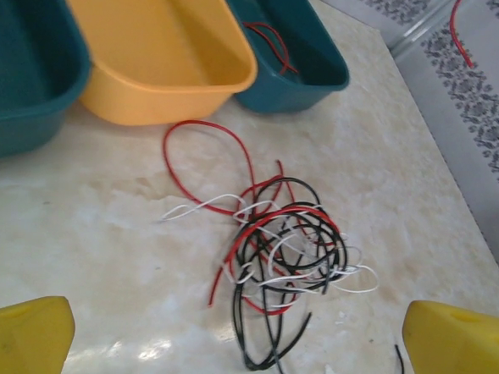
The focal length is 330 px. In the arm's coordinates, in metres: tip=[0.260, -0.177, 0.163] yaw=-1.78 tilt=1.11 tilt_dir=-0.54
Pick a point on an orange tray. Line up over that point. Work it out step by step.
Orange tray: at (161, 47)
Spot straight below the gripper: (102, 360)
Error right in the image ≈ -0.006 m (measured in the arm's xy plane; from this camera angle, the point appears right of the landing spot)
Error up in the image ≈ 0.290 m
Image right, in the arm's axes = (cos(yaw), sin(yaw)) = (cos(-1.78), sin(-1.78)) = (-0.208, -0.978)
Image up, in the arm's axes = (-sin(yaw), cos(yaw)) = (0.978, -0.208)
Move = error right × image right + error up × image up = -0.006 × (-0.208, -0.978) + 0.290 × (0.978, -0.208) = (0.285, -0.054) m
Target = tip + move = (0.260, -0.177) + (0.285, -0.054) = (0.545, -0.231) m
Distance to move = √(0.285² + (-0.054)²) = 0.290 m
Already lined up (within 0.02 m)? 0.290 ≥ 0.02, so no
